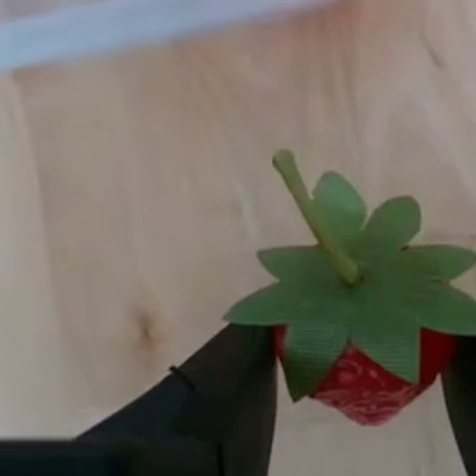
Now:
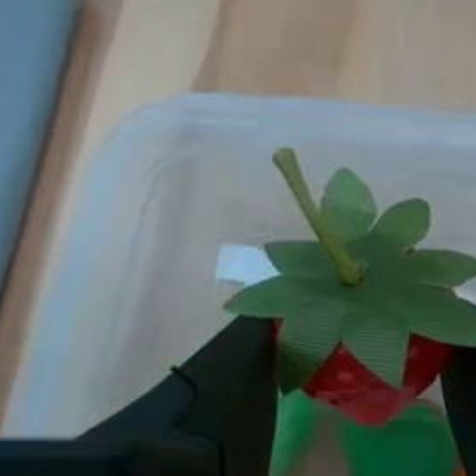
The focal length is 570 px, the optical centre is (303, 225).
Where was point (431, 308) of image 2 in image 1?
on the gripper
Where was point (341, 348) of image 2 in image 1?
moved
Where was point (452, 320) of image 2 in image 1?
on the gripper
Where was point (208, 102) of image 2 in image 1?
out of view
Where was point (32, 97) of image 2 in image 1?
out of view
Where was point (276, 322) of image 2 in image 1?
on the gripper
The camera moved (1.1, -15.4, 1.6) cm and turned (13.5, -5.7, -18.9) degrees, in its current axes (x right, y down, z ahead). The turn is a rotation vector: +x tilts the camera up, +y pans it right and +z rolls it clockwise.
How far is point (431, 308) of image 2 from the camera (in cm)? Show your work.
In image 1: it moves with the camera, so can't triangulate
Estimated depth ≈ 9.0 cm
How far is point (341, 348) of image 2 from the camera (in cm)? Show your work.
In image 1: it moved, so can't triangulate
Estimated depth ≈ 9.1 cm
